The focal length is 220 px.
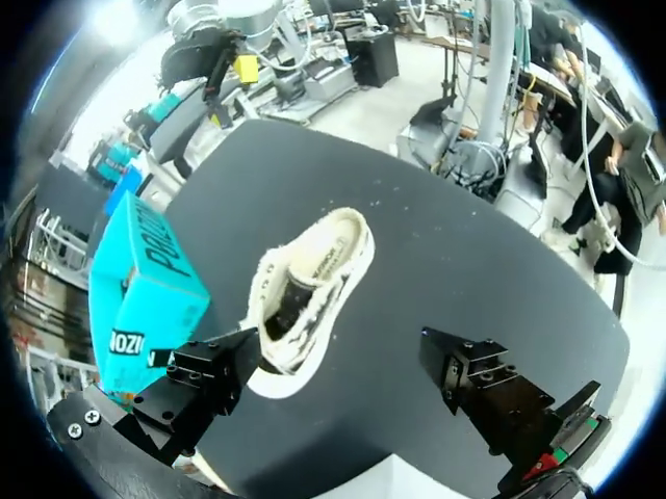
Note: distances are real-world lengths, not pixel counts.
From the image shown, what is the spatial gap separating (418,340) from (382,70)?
91.52 inches

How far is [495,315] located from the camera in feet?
0.727

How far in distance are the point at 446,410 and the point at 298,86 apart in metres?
2.540

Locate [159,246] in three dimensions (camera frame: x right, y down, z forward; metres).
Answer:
(-0.337, -0.017, 0.311)

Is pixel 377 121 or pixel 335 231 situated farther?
pixel 377 121

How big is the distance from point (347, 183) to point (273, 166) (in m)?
0.177

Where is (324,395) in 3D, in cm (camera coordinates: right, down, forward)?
(-2.0, 17.9, 24.1)

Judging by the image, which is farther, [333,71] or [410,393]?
[333,71]

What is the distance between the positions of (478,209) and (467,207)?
0.017 metres

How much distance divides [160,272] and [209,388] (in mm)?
299

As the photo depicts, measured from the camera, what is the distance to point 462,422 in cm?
18.2

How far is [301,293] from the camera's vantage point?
0.218 meters

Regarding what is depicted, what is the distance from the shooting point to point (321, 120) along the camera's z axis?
160.9 cm

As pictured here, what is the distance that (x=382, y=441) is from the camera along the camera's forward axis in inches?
7.84

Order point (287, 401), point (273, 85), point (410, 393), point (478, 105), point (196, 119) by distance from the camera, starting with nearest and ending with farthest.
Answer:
point (410, 393) < point (287, 401) < point (196, 119) < point (478, 105) < point (273, 85)

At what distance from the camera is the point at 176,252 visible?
36.4 centimetres

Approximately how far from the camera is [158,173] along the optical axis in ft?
3.389

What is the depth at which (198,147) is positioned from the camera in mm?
2166

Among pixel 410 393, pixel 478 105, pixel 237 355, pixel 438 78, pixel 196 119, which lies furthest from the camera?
pixel 438 78

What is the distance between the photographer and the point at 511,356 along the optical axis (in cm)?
19.5

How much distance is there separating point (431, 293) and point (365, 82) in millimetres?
2266

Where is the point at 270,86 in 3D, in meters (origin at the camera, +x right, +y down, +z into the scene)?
(-0.979, -2.384, 2.310)

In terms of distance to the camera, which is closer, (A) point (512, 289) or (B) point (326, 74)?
(A) point (512, 289)
